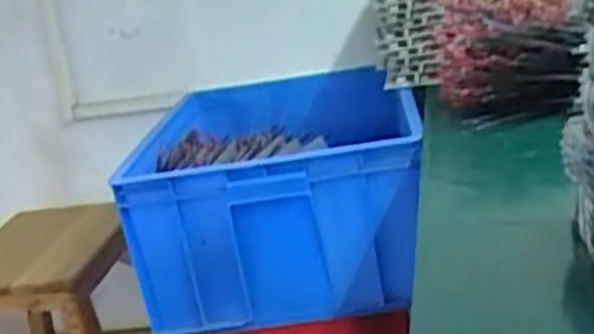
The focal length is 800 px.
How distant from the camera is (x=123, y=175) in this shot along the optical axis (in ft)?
3.294

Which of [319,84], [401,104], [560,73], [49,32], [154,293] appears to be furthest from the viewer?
[49,32]

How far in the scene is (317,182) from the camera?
3.313 feet

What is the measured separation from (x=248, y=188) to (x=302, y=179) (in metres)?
0.068

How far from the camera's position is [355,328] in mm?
1070

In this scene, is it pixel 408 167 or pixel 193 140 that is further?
pixel 193 140

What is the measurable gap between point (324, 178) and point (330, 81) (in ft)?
1.220

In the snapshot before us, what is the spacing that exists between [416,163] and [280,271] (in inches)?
9.03

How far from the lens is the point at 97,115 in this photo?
61.57 inches

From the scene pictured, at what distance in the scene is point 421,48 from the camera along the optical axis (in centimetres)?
125.2

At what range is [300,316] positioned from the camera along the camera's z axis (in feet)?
3.559

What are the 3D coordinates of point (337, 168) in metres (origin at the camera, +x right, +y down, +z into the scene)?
(0.051, 0.001, 0.999)

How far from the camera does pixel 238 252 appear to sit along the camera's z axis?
3.435 feet

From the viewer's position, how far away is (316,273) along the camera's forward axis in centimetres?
105.6

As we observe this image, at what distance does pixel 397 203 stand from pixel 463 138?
11.7 centimetres

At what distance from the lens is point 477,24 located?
1.029 m

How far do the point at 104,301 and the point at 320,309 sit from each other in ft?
2.410

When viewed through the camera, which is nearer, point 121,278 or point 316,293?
point 316,293

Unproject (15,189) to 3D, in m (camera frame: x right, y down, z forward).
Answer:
(-0.562, 0.044, 1.644)

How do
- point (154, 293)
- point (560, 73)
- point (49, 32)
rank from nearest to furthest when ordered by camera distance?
point (560, 73)
point (154, 293)
point (49, 32)

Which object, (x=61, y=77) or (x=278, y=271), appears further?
(x=61, y=77)

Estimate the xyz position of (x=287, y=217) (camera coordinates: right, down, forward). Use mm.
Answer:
(-12, 63, 1019)

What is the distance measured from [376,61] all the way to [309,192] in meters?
0.370
